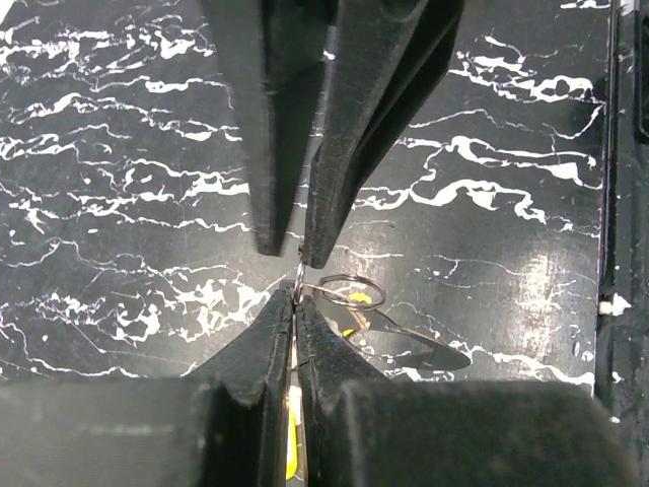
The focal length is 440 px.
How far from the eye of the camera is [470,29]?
40.3 centimetres

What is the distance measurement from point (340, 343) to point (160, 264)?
0.308 m

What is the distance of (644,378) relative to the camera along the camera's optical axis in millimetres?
277

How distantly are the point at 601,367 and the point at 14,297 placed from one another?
47.3cm

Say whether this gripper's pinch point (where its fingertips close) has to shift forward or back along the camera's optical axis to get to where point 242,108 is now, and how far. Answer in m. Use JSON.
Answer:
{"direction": "back", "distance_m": 0.043}

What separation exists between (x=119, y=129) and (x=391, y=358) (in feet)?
1.155

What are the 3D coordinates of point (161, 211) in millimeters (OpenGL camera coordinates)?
(-148, 29, -390)

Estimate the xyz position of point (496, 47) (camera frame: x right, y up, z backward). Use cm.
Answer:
(14.9, 17.1, -39.0)

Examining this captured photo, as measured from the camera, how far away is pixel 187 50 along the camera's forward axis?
0.466 metres

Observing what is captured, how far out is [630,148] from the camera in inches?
13.14

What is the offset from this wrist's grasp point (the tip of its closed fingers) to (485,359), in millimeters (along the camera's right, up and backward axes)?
(117, -58, -146)

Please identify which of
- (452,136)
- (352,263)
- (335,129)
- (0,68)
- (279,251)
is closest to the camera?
(335,129)

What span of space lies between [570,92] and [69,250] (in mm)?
453

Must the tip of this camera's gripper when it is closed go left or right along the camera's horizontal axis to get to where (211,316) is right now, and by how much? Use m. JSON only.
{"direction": "left", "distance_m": 0.079}

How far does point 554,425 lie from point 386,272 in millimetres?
299

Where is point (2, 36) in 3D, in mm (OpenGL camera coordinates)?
(-422, 272, -547)

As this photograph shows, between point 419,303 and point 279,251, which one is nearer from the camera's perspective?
point 279,251

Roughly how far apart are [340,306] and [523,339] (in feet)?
0.409

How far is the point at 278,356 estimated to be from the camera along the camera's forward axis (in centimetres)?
9.0

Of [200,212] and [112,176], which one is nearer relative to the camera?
[200,212]

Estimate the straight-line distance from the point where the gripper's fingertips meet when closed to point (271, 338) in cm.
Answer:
5.1

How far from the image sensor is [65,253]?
15.49 inches

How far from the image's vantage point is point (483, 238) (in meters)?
0.327

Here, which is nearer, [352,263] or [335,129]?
[335,129]

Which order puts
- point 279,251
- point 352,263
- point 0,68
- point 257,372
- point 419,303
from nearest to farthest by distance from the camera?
point 257,372 → point 279,251 → point 419,303 → point 352,263 → point 0,68

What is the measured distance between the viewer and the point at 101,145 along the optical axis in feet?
1.430

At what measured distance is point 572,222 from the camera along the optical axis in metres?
0.319
